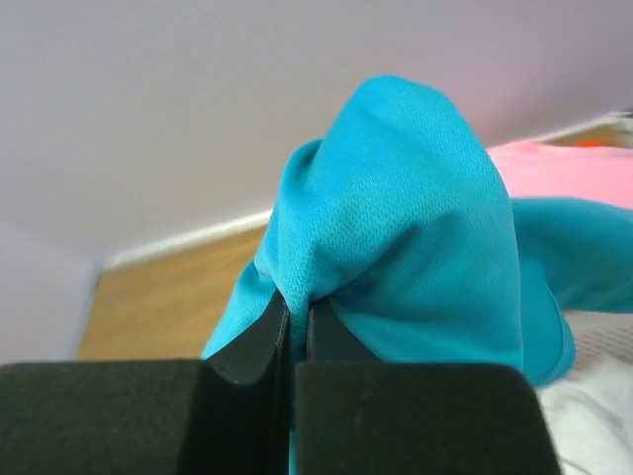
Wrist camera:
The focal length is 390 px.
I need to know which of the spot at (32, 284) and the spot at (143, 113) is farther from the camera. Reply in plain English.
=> My answer is the spot at (32, 284).
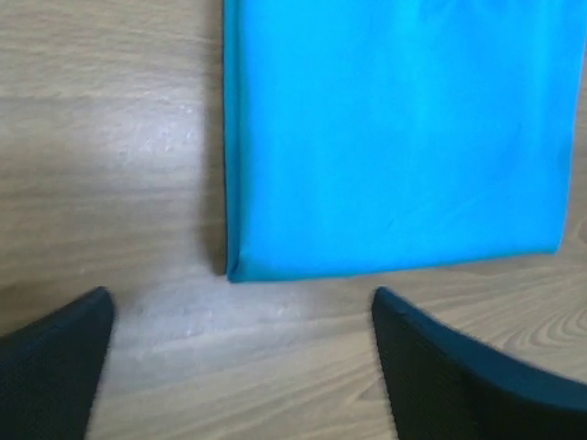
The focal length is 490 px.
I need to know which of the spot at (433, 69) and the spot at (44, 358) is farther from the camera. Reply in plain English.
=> My answer is the spot at (433, 69).
